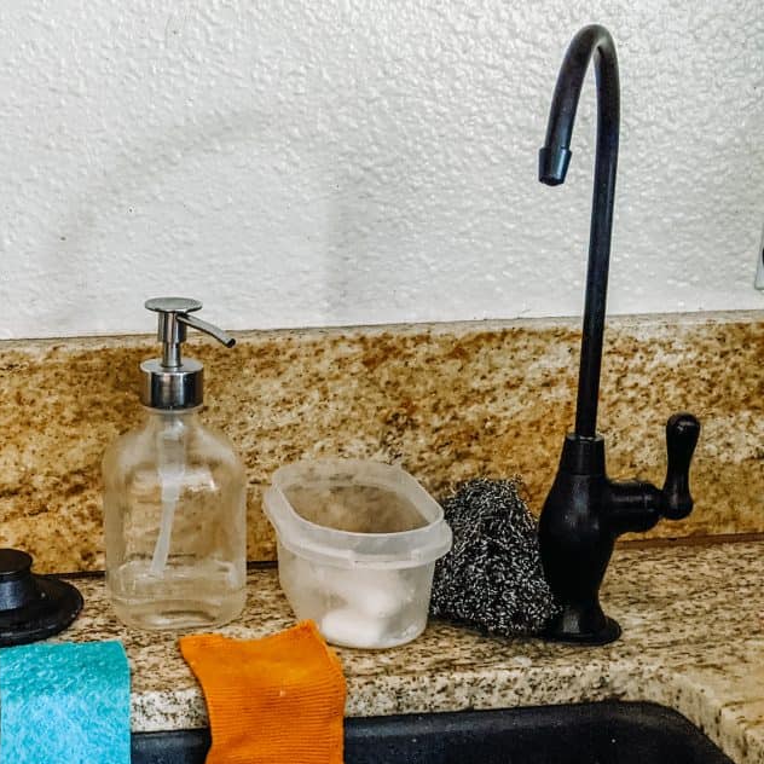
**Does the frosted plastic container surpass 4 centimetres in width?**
yes

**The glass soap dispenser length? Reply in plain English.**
At its longest, the glass soap dispenser measures roughly 17.6 centimetres.

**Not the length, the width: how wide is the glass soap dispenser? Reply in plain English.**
The breadth of the glass soap dispenser is about 7.4 centimetres.

